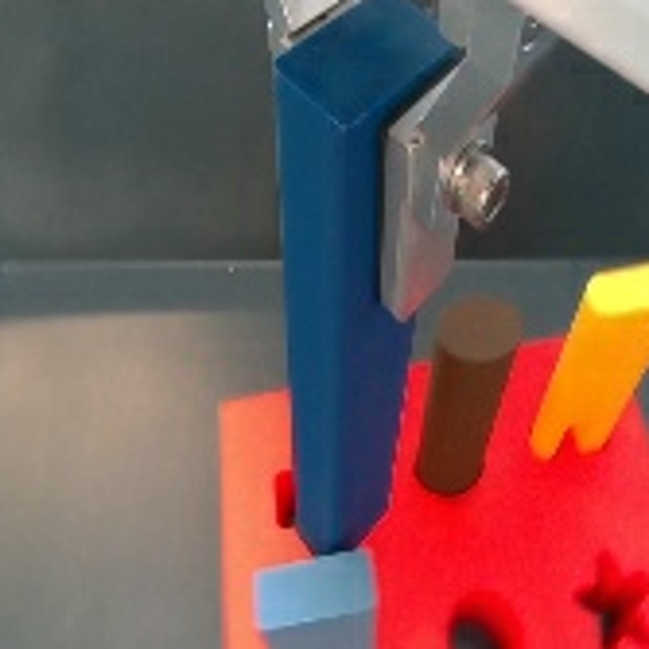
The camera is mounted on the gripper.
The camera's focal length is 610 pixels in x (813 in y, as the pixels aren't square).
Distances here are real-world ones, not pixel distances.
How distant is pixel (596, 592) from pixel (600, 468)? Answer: 4.8 cm.
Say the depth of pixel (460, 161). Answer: 11.7 cm.
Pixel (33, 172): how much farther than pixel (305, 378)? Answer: 25.0 cm.
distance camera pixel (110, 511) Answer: 37.1 cm.
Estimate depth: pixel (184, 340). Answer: 42.1 cm.
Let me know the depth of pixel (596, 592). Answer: 30.4 cm.
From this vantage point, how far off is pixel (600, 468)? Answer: 31.4 cm.
